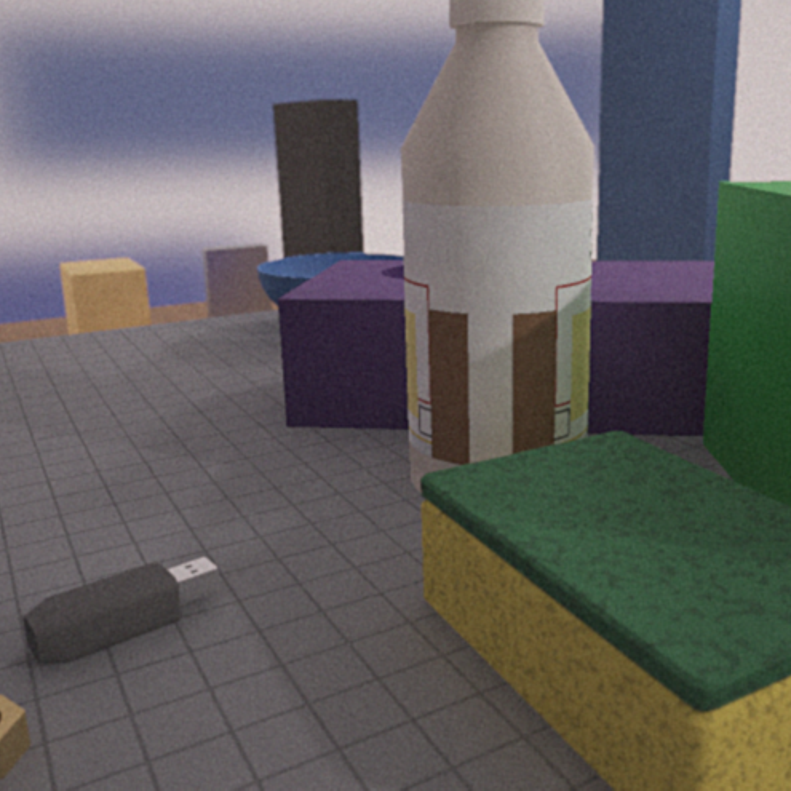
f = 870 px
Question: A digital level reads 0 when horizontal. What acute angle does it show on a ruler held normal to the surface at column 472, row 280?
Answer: 0°.

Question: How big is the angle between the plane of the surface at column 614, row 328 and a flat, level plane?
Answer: 90°.

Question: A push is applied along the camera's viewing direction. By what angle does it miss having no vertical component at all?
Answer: 17°.

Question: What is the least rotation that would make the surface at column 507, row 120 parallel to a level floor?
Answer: 60°.

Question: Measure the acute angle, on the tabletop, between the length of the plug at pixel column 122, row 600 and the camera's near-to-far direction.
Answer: 54°.

